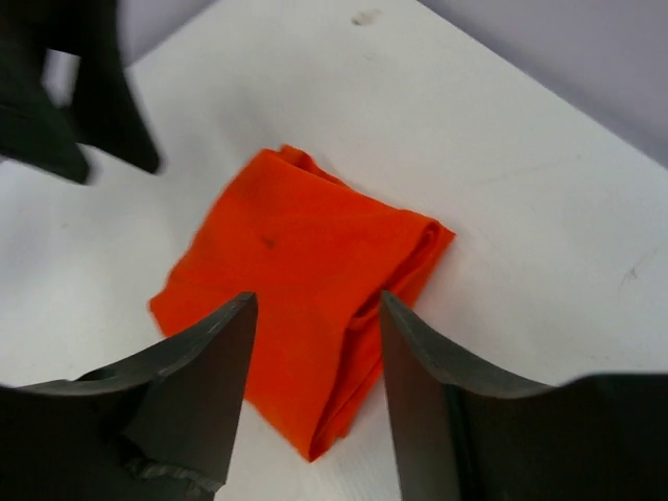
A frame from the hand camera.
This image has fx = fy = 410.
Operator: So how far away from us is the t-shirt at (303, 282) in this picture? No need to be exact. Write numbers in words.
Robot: Two hundred eighty-six millimetres.
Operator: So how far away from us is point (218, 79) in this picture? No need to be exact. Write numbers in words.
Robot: Five hundred thirty millimetres.
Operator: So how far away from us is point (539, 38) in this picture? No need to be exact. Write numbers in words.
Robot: Three hundred seventeen millimetres.
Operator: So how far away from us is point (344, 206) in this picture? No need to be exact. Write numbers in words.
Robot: Three hundred three millimetres.
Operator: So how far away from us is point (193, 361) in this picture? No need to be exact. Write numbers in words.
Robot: Eighty-two millimetres.
